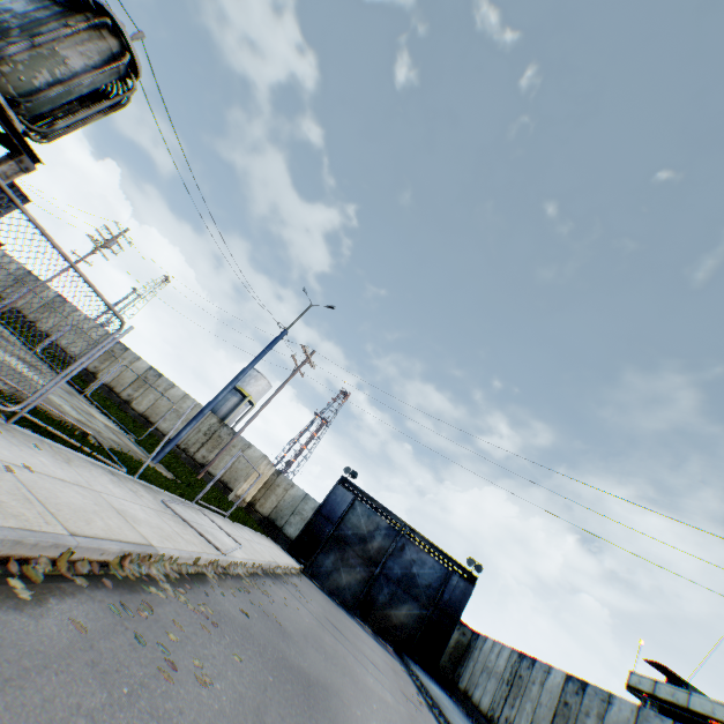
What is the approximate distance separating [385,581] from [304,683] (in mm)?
20296

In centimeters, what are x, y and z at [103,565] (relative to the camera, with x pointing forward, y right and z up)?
(433, -301, -236)

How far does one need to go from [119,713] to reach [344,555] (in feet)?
79.2

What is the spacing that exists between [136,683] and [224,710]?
1048 millimetres

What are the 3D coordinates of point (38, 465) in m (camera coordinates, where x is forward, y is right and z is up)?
(4.93, -4.28, -1.38)

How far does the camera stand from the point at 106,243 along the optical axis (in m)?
26.7

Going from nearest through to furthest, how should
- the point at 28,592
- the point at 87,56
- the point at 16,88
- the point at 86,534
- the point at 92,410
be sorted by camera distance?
the point at 28,592 → the point at 86,534 → the point at 16,88 → the point at 87,56 → the point at 92,410

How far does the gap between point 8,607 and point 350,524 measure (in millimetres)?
24553

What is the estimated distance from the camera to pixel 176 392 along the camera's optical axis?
1024 inches

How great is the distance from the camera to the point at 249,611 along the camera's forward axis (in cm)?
704

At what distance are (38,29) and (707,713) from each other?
32.7 meters

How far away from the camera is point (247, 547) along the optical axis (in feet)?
41.4

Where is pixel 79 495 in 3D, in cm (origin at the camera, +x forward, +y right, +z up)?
(505, -384, -182)

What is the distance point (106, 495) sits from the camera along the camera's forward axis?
5.99 metres

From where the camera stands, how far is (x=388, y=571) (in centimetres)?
2404

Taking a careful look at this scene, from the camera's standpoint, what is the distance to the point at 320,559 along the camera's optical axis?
2423 cm

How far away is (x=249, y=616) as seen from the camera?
6775 millimetres

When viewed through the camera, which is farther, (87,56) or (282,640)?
(87,56)

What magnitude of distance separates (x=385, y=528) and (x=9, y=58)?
26294 mm

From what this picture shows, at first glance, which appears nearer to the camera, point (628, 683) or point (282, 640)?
point (282, 640)

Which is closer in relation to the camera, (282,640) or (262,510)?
(282,640)

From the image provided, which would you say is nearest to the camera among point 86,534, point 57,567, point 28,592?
point 28,592

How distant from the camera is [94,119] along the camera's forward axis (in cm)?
845
